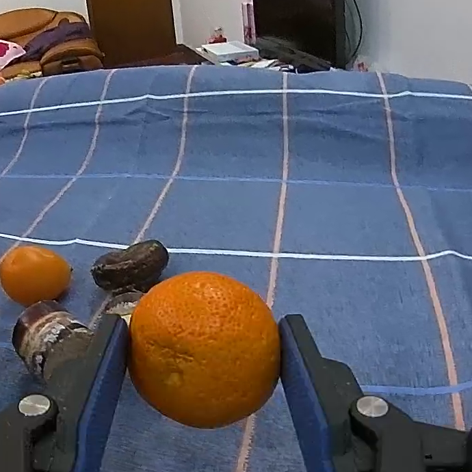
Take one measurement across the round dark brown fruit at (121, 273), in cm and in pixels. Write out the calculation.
Physical size ≈ 4.1 cm
Opposite edges: (95, 282), (168, 258)
Apparent size = √((168 − 95)² + (282 − 258)²) = 77 px
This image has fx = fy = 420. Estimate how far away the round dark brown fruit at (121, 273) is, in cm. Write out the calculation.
Distance from the camera = focal length × physical size / apparent size = 420 × 4.1 / 77 = 22.4 cm
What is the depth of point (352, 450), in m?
0.07
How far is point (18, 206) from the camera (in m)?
0.33
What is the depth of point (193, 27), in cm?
379.4
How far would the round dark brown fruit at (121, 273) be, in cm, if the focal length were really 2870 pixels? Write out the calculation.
Distance from the camera = focal length × physical size / apparent size = 2870 × 4.1 / 77 = 152.8 cm
